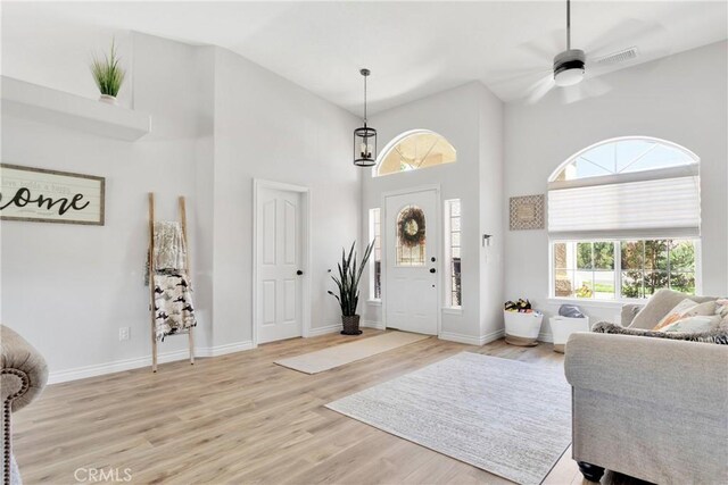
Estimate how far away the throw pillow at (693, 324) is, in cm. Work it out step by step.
Opposite edges: (662, 327), (718, 325)
True size ≈ 27.2 cm
Size in the image = √((718 − 662)² + (327 − 325)²) = 56 px
Focal length ≈ 380 px
Depth = focal length × true size / size in the image = 380 × 27.2 / 56 = 184.6 cm
